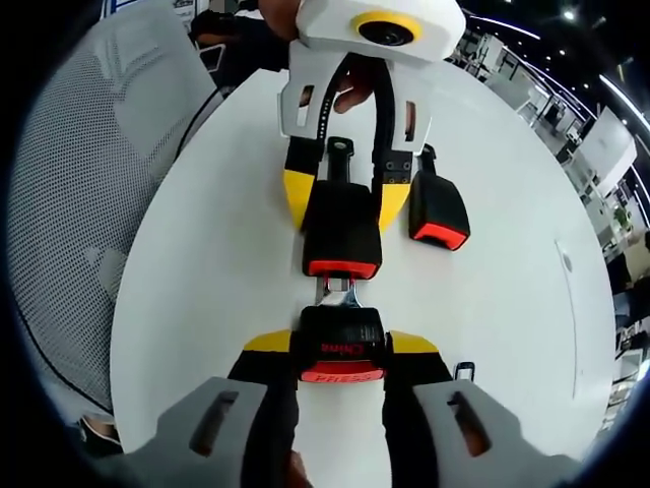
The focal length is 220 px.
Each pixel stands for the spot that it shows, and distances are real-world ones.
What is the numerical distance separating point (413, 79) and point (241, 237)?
16.5cm

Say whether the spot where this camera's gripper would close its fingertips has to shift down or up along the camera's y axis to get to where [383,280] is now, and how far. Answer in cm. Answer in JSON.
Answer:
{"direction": "up", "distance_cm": 3.4}

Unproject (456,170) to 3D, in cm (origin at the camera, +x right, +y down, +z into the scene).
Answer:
(16.6, -9.7, 24.3)

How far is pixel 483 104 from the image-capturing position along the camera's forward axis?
50.0 centimetres

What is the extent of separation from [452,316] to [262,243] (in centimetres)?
15.9

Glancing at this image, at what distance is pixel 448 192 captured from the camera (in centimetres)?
17.2

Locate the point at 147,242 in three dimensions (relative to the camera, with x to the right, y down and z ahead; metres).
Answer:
(-0.162, 0.000, 0.137)

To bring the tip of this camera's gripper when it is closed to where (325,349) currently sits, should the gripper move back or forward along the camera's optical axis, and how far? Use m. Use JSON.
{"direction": "back", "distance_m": 0.021}

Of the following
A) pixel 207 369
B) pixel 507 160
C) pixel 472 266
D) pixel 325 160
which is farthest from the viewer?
pixel 507 160

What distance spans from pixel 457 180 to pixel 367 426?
27.4 cm

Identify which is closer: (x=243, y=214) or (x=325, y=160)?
(x=243, y=214)

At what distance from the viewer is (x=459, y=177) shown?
236 mm

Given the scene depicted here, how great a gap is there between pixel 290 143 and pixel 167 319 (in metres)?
0.150

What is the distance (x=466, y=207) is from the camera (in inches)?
8.24

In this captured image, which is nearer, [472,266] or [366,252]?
[366,252]

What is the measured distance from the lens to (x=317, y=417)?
0.101 meters

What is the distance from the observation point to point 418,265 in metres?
0.164

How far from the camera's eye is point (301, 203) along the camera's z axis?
0.146 m

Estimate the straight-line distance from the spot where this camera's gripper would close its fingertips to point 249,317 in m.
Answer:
0.060

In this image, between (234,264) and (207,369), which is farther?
(234,264)

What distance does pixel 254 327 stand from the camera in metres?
0.125

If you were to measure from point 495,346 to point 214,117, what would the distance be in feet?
1.393

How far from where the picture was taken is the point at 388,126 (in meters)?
0.119

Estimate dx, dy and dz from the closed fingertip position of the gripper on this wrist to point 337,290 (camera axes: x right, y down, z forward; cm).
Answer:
(-0.1, -3.1, 1.2)

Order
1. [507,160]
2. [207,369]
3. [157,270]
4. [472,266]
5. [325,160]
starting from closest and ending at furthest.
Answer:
1. [207,369]
2. [157,270]
3. [472,266]
4. [325,160]
5. [507,160]

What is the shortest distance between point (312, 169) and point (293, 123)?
0.106 ft

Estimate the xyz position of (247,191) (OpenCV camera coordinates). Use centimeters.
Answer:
(-7.5, -4.5, 17.6)
